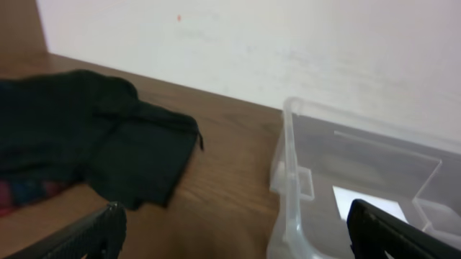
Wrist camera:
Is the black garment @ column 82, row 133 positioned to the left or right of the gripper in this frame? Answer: Left, that's it.
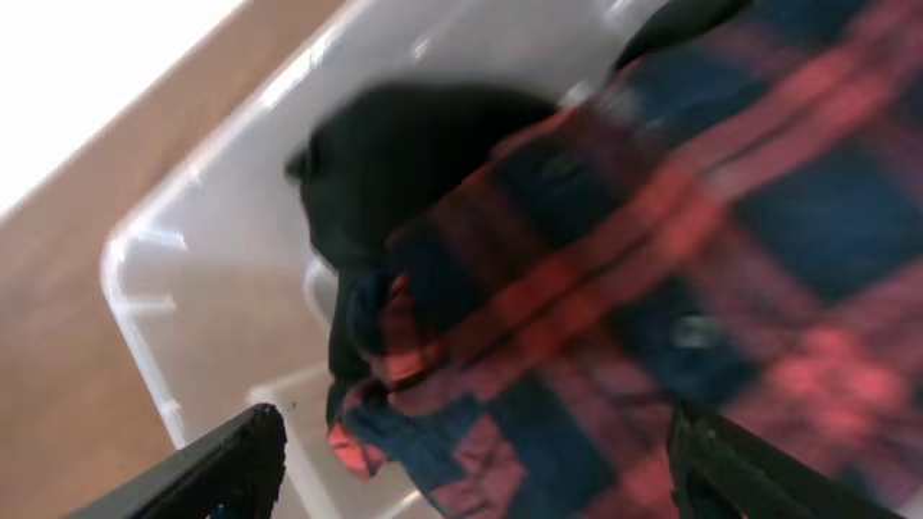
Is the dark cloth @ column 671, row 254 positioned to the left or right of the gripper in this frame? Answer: Right, that's it.
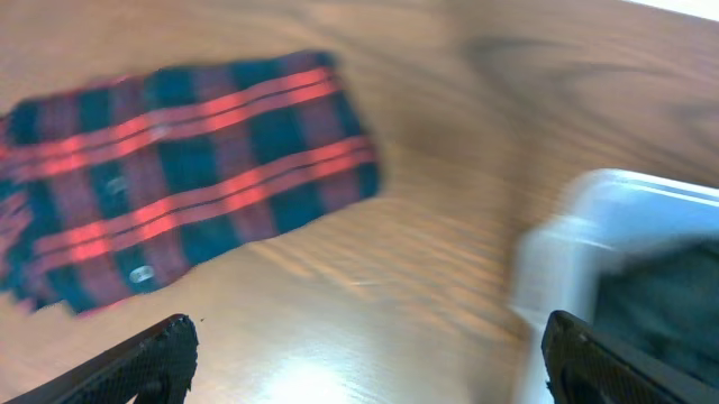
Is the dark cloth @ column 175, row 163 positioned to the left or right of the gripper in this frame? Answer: Left, that's it.
